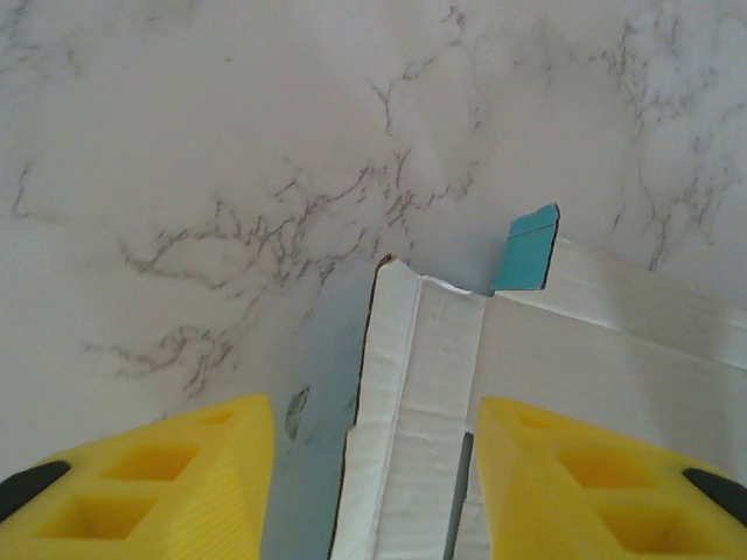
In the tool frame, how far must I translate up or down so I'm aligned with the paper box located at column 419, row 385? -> You'd move 28 millimetres down.
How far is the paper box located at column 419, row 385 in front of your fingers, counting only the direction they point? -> 41 millimetres or so.
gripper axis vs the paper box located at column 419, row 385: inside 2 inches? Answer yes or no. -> Yes
